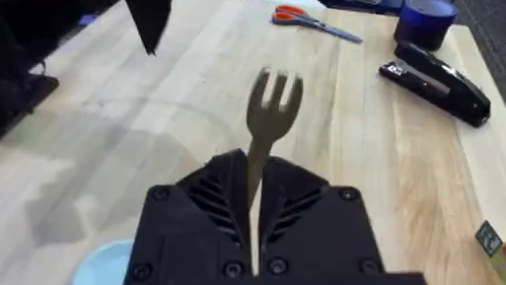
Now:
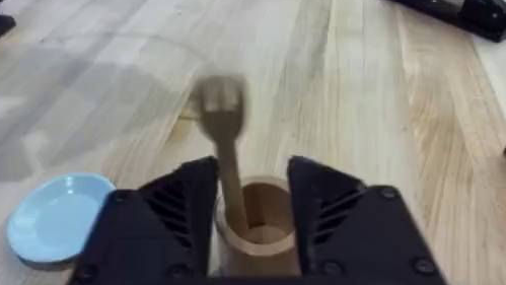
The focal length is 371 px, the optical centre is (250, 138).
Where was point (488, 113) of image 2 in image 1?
[465, 197]
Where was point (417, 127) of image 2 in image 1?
[406, 208]
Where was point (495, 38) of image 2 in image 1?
[474, 123]
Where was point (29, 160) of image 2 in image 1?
[82, 223]
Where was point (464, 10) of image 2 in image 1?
[450, 97]
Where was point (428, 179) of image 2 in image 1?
[413, 257]
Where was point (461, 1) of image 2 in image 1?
[448, 89]
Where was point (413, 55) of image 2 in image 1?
[405, 136]
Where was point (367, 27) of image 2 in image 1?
[366, 106]
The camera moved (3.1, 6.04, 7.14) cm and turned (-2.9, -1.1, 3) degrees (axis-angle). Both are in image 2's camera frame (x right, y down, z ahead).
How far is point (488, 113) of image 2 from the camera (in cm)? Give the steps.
Match in image 1: (465, 197)
Lens distortion: small
Corrected for the turn = (465, 197) rotated by (2.9, 1.1, -3) degrees = (476, 167)
Parallax in y = 167 − 113 = 54 px
Pixels from centre = 167 − 138 = 29 px
Depth = (focal length × move down − pixels from centre × move ahead) / parallax = (371 × 6.04 − 29 × 7.14) / 54 = (2240.84 − 207.06) / 54 = 2033.78 / 54 = 37.7 cm
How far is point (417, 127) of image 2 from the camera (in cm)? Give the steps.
Match in image 1: (406, 208)
Lens distortion: small
Corrected for the turn = (406, 208) rotated by (2.9, 1.1, -3) degrees = (416, 181)
Parallax in y = 181 − 127 = 54 px
Pixels from centre = 181 − 138 = 43 px
Depth = (focal length × move down − pixels from centre × move ahead) / parallax = (371 × 6.04 − 43 × 7.14) / 54 = (2240.84 − 307.02) / 54 = 1933.82 / 54 = 35.8 cm
